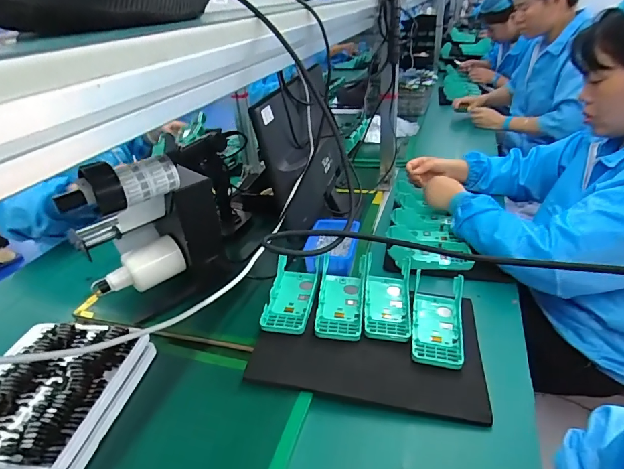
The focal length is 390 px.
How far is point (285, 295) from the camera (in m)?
0.69
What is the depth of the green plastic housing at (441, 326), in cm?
66.4
